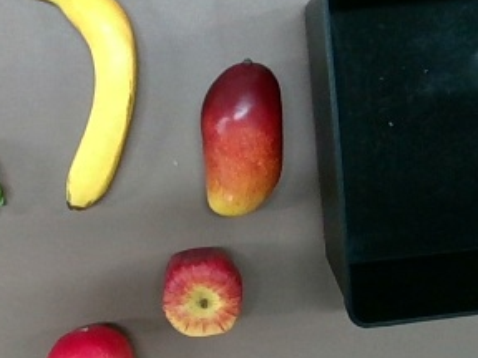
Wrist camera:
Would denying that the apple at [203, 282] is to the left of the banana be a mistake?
No

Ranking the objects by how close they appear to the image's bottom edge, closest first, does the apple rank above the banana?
Yes

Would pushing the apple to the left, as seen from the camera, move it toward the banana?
Yes

